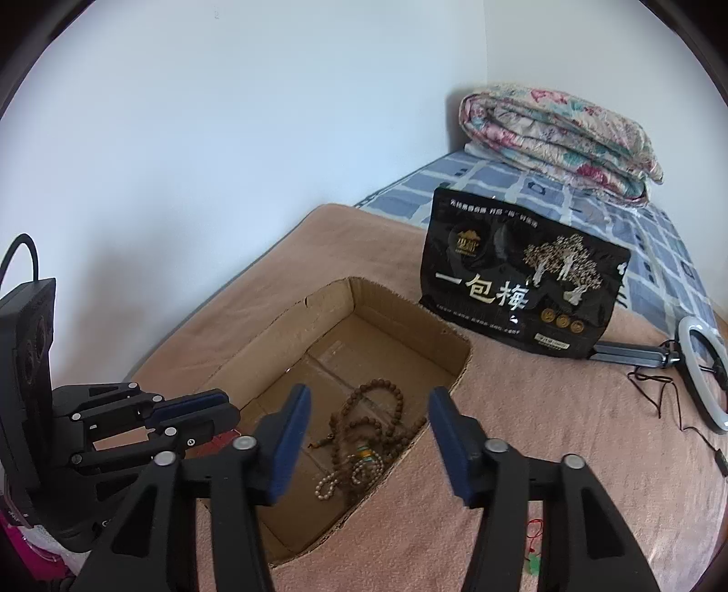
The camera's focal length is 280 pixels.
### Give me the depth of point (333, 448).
Roughly 23.8 cm from the viewpoint.

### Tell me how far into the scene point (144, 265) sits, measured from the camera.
It's roughly 30.0 cm from the lens.

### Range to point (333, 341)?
It's about 32.1 cm away.

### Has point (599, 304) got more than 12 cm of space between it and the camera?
yep

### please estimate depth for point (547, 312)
26.4 cm, roughly.

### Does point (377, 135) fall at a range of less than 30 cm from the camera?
nope

